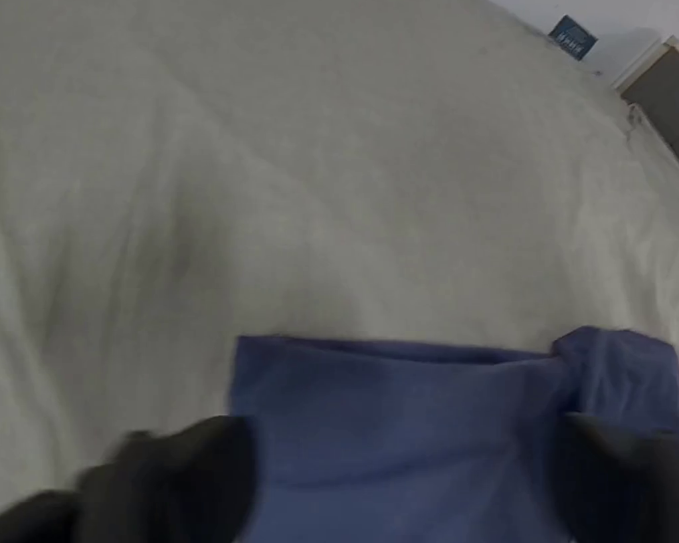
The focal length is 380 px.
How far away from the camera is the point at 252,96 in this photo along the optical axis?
0.943 ft

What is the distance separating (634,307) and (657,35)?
1.23 metres

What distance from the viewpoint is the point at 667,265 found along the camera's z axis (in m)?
0.49

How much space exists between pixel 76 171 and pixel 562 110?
2.434 ft

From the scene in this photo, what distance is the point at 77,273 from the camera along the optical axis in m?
0.18

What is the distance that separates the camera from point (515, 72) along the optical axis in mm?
577

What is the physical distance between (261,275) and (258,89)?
17.0 cm

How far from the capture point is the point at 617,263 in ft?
1.35

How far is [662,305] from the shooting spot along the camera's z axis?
42.7cm

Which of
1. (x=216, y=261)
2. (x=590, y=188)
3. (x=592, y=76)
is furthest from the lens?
(x=592, y=76)

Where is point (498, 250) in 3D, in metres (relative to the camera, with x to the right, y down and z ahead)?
(0.143, -0.018, 0.322)

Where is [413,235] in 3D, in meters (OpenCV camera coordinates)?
(0.057, -0.028, 0.288)

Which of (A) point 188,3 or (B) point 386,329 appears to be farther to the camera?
(A) point 188,3

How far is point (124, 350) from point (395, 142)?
0.28 metres

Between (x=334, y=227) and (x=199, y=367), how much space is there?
0.13 m

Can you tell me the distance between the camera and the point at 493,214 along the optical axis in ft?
1.12

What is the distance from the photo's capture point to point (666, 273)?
0.47 metres

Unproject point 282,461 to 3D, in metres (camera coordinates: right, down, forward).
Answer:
(-0.032, 0.098, 0.182)

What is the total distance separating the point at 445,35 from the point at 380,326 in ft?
1.74

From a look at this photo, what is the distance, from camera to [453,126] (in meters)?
0.39

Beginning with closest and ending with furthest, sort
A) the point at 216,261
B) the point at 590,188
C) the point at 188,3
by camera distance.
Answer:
1. the point at 216,261
2. the point at 188,3
3. the point at 590,188

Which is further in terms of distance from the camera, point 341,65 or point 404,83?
point 404,83
